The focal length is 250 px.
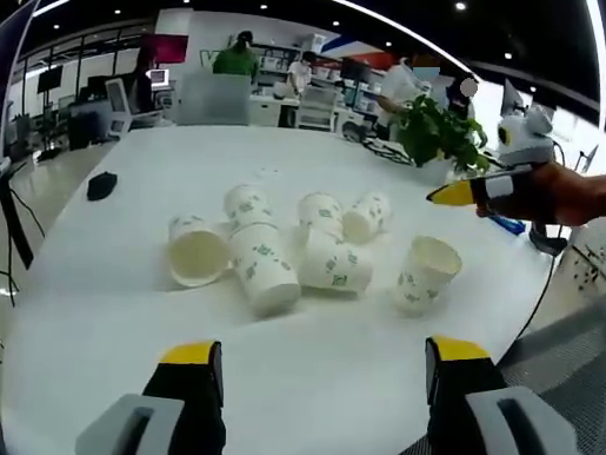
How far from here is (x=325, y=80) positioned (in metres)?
4.382

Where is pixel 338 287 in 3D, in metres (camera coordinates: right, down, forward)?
(0.040, 0.069, 0.280)

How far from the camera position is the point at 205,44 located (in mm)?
3295

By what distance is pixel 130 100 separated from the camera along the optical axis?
143.9cm

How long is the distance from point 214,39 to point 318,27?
6.728ft

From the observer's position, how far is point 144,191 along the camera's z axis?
442mm

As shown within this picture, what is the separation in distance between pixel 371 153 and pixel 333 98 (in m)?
2.262

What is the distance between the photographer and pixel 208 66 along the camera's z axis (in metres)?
3.563

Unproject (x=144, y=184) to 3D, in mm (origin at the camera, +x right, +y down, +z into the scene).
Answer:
(-357, -94, 468)

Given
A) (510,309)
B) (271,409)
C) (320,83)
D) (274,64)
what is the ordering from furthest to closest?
1. (320,83)
2. (274,64)
3. (510,309)
4. (271,409)

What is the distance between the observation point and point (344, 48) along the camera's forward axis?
4.330 meters

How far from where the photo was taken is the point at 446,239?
18.64 inches

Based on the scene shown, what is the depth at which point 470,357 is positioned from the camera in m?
0.073

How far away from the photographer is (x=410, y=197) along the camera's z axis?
25.47 inches

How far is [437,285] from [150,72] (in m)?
2.946

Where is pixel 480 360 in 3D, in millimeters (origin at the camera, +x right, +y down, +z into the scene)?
(69, 53, 69)

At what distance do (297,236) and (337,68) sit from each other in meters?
5.409

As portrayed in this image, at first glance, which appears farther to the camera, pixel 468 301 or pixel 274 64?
pixel 274 64

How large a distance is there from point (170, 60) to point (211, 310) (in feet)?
9.299

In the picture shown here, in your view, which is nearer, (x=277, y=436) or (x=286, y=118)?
(x=277, y=436)

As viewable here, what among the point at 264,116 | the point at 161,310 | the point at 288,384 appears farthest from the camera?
the point at 264,116

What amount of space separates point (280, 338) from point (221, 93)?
1.518 metres

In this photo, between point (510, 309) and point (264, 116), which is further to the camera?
point (264, 116)
